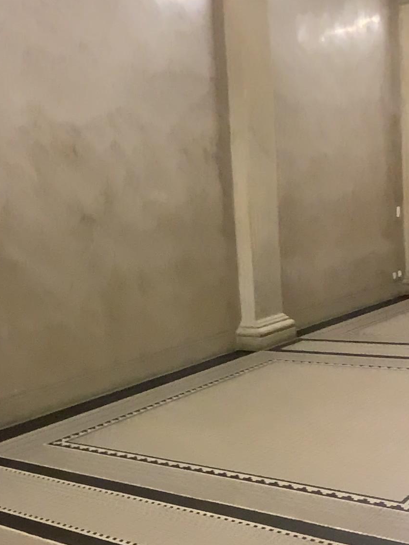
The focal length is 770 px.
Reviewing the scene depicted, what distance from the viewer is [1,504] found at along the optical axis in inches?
152

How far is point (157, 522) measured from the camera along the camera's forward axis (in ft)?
11.6

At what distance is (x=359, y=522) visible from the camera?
3.38 metres

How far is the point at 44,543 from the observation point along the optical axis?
11.0 ft

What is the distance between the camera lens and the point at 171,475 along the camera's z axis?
4.17 metres
